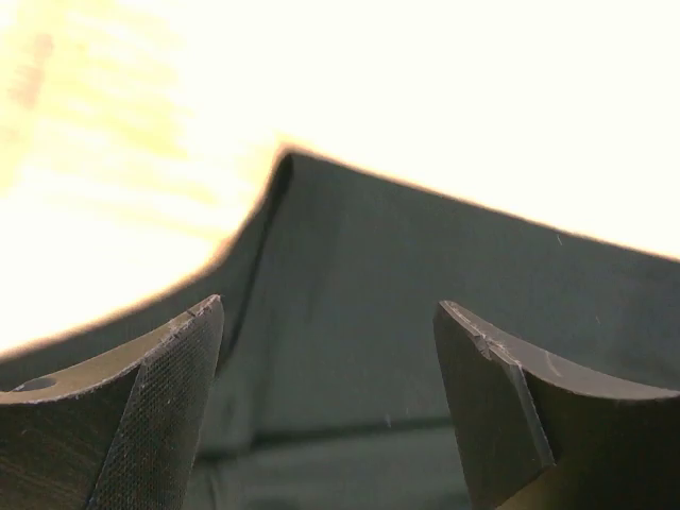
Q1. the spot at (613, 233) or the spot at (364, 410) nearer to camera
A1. The spot at (364, 410)

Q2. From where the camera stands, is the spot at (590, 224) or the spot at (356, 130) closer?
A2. The spot at (356, 130)

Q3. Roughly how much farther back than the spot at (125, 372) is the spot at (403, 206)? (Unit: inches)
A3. About 6.6 inches

